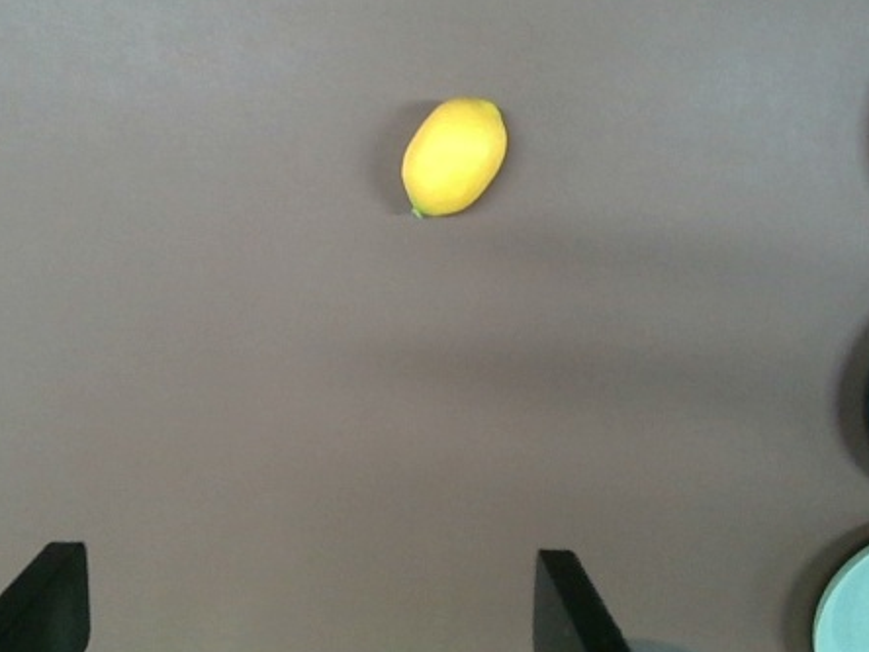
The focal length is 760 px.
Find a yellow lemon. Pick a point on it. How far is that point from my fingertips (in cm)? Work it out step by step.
Where the fingertips would meet: at (312, 587), depth ≈ 16.4 cm
Yellow lemon: at (457, 153), depth ≈ 51.4 cm
Forward = object depth - fingertip depth = 51.4 - 16.4 = 35.0 cm
Right of the fingertips ≈ 7.6 cm
Down from the fingertips ≈ -16.1 cm
Total distance = sqrt(forward^2 + right^2 + down^2) = sqrt(35.0^2 + 7.6^2 + (-16.1)^2) = 39.3 cm
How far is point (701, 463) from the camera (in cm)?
62.8
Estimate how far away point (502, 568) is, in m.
0.65
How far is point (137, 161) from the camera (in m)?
0.57
